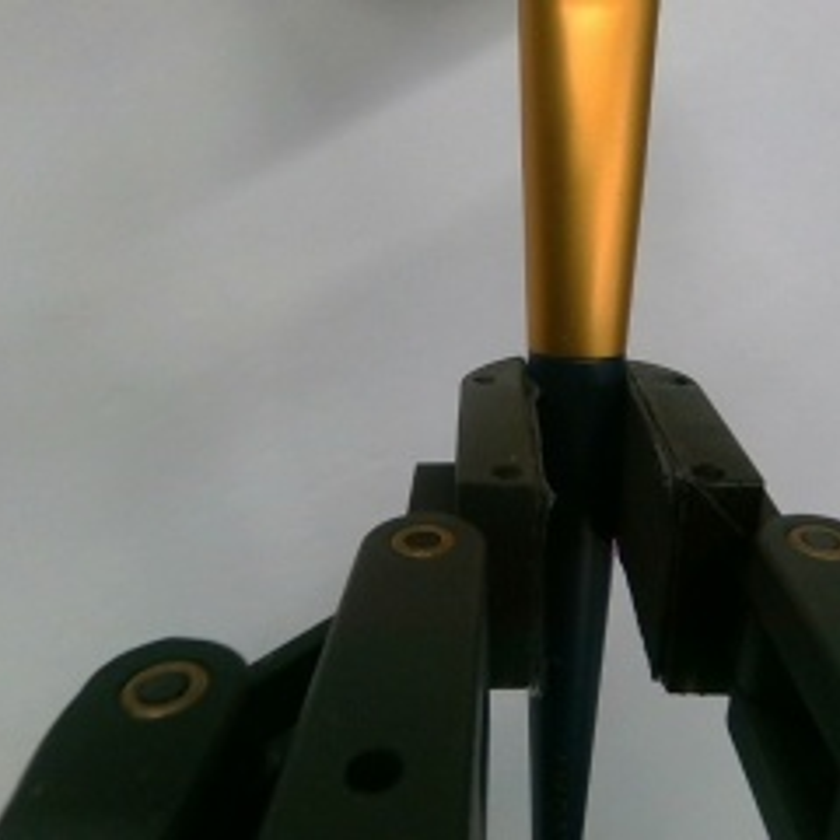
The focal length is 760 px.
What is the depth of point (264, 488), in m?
0.183
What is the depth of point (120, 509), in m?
0.175
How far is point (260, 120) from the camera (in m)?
0.186
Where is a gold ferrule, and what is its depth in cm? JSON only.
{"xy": [586, 40], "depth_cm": 7.4}
